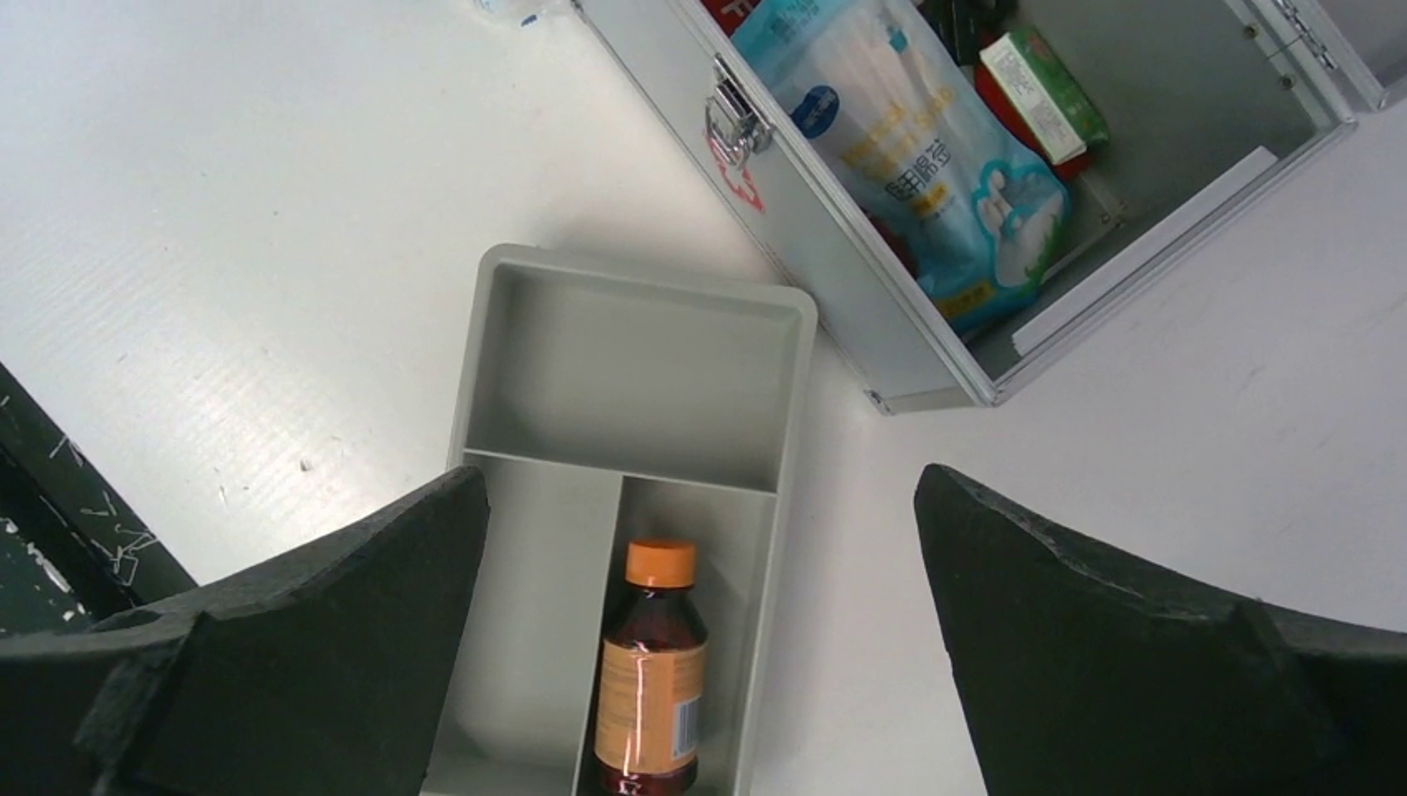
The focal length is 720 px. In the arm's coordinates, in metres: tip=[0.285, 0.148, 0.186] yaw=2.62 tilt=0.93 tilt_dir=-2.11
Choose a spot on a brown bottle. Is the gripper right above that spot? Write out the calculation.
Brown bottle: pixel (656, 682)
Going straight down, the gripper lands at: (694, 451)
Offset right in the image ≈ -0.016 m
Offset up in the image ≈ -0.091 m
Image right, in the arm's axes = (cos(yaw), sin(yaw)) = (cos(2.62), sin(2.62)) = (-0.867, 0.498)
Image up, in the arm's axes = (-sin(yaw), cos(yaw)) = (-0.498, -0.867)
Move = offset right × image right + offset up × image up = -0.016 × (-0.867, 0.498) + (-0.091) × (-0.498, -0.867) = (0.059, 0.071) m
New position = tip + move = (0.285, 0.148) + (0.059, 0.071) = (0.344, 0.219) m
Distance to move = √(0.059² + 0.071²) = 0.092 m
Lined up (within 0.02 m)? 0.092 ≥ 0.02, so no
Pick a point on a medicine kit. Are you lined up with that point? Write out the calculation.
Medicine kit: pixel (825, 246)
Going straight down, the gripper lands at: (694, 451)
Offset right in the image ≈ 0.047 m
Offset up in the image ≈ 0.075 m
Image right, in the arm's axes = (cos(yaw), sin(yaw)) = (cos(2.62), sin(2.62)) = (-0.867, 0.498)
Image up, in the arm's axes = (-sin(yaw), cos(yaw)) = (-0.498, -0.867)
Move = offset right × image right + offset up × image up = 0.047 × (-0.867, 0.498) + 0.075 × (-0.498, -0.867) = (-0.078, -0.042) m
New position = tip + move = (0.285, 0.148) + (-0.078, -0.042) = (0.207, 0.106) m
Distance to move = √((-0.078)² + (-0.042)²) = 0.089 m
Lined up (within 0.02 m)? 0.089 ≥ 0.02, so no
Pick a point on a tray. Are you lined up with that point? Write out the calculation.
Tray: pixel (631, 359)
Going straight down, the gripper lands at: (694, 451)
Offset right in the image ≈ -0.029 m
Offset up in the image ≈ 0.042 m
Image right, in the arm's axes = (cos(yaw), sin(yaw)) = (cos(2.62), sin(2.62)) = (-0.867, 0.498)
Image up, in the arm's axes = (-sin(yaw), cos(yaw)) = (-0.498, -0.867)
Move = offset right × image right + offset up × image up = -0.029 × (-0.867, 0.498) + 0.042 × (-0.498, -0.867) = (0.004, -0.051) m
New position = tip + move = (0.285, 0.148) + (0.004, -0.051) = (0.289, 0.097) m
Distance to move = √(0.004² + (-0.051)²) = 0.051 m
Lined up (within 0.02 m)? 0.051 ≥ 0.02, so no
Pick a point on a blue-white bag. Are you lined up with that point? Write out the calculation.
Blue-white bag: pixel (916, 151)
Going straight down, the gripper lands at: (694, 451)
Offset right in the image ≈ 0.089 m
Offset up in the image ≈ 0.120 m
Image right, in the arm's axes = (cos(yaw), sin(yaw)) = (cos(2.62), sin(2.62)) = (-0.867, 0.498)
Image up, in the arm's axes = (-sin(yaw), cos(yaw)) = (-0.498, -0.867)
Move = offset right × image right + offset up × image up = 0.089 × (-0.867, 0.498) + 0.120 × (-0.498, -0.867) = (-0.137, -0.060) m
New position = tip + move = (0.285, 0.148) + (-0.137, -0.060) = (0.148, 0.088) m
Distance to move = √((-0.137)² + (-0.060)²) = 0.150 m
Lined up (within 0.02 m)? 0.150 ≥ 0.02, so no
